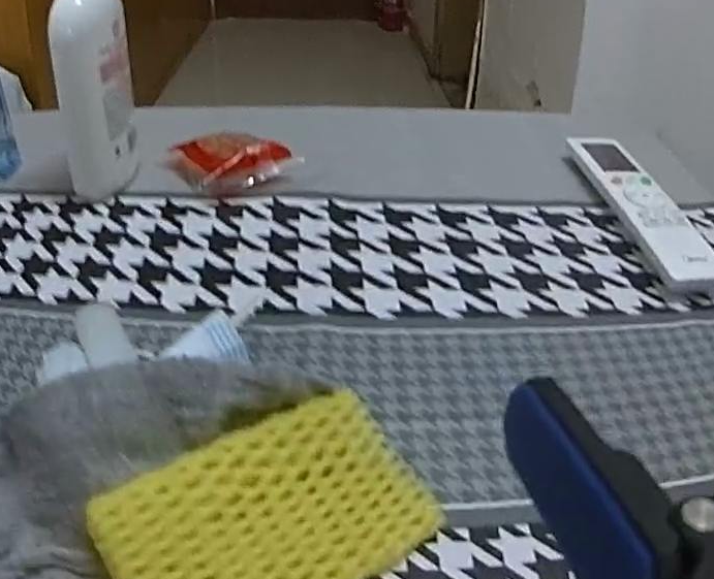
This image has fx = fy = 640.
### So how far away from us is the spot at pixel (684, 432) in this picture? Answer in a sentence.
From where the picture was taken, the spot at pixel (684, 432) is about 26.8 cm away.

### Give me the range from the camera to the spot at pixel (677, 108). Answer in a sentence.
The camera's distance to the spot at pixel (677, 108) comes out to 133.6 cm.

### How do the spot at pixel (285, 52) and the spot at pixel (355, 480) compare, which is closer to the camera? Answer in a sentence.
Comparing the spot at pixel (285, 52) with the spot at pixel (355, 480), the nearer to the camera is the spot at pixel (355, 480).

